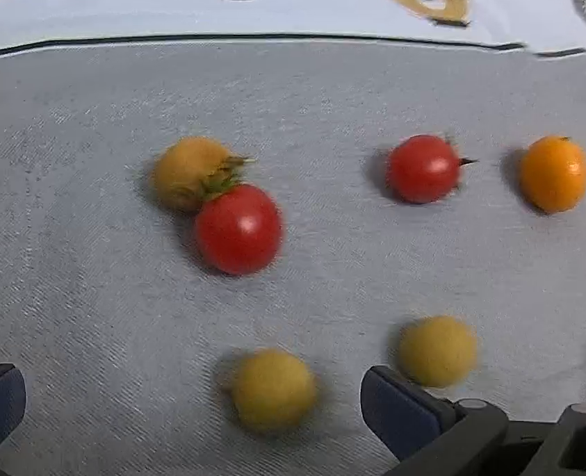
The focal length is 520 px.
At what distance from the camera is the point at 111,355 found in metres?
0.157

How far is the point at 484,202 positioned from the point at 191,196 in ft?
0.460

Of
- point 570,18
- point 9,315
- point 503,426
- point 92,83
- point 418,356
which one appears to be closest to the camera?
point 503,426

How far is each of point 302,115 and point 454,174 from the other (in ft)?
0.243

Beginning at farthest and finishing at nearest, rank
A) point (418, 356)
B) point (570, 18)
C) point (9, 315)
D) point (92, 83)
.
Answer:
point (570, 18) → point (92, 83) → point (418, 356) → point (9, 315)

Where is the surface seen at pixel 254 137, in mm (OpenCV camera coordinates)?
(-16, -43, 220)

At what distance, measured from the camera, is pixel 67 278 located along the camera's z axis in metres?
0.167

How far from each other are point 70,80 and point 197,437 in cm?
16.5

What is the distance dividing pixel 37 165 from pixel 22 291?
5.6cm

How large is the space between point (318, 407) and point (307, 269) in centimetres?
5.2

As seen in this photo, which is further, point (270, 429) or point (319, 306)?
point (319, 306)

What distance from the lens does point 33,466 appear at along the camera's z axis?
0.132 meters

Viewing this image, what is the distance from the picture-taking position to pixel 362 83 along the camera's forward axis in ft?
0.845

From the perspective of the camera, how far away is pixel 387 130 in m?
0.243

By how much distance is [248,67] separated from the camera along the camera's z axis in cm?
24.3

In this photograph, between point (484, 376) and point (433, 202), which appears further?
point (433, 202)

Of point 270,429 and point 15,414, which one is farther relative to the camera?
point 270,429

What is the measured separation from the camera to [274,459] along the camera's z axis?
154 mm

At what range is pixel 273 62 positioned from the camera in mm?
249

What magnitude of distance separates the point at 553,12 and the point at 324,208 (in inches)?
12.49

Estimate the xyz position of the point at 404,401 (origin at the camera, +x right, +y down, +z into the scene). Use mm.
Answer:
(27, 38, 117)

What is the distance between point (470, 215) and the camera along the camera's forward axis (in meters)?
0.230

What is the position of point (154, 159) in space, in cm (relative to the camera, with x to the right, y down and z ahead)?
(-5.5, -3.2, 20.2)
